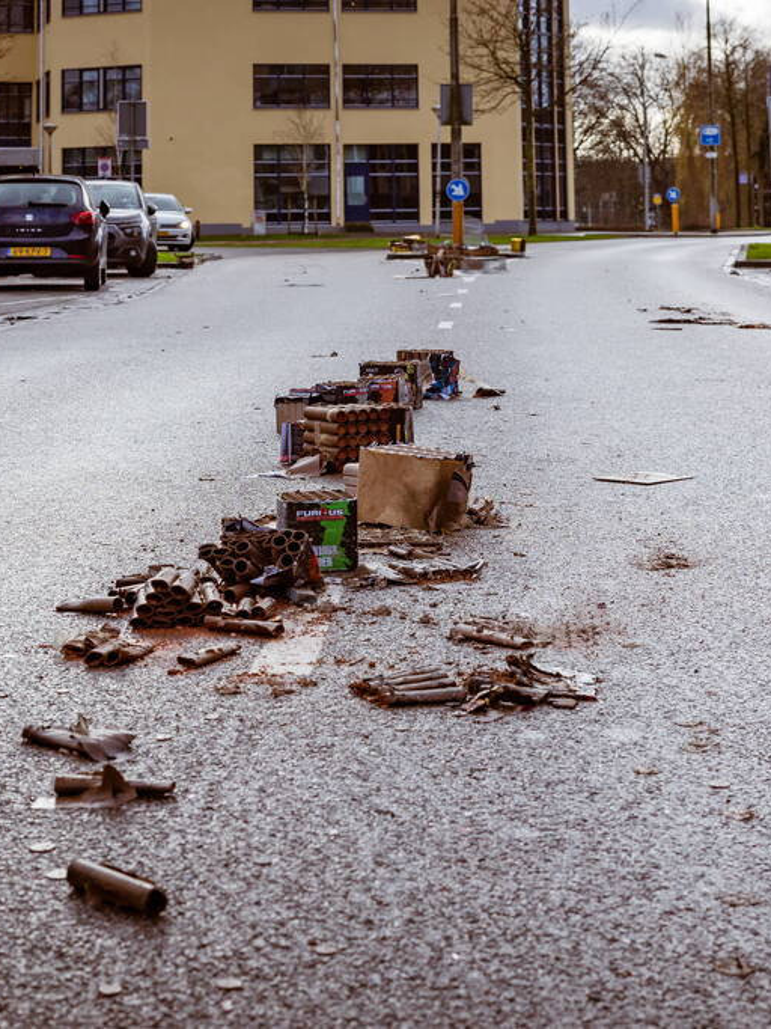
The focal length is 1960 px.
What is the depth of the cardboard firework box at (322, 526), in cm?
627.3
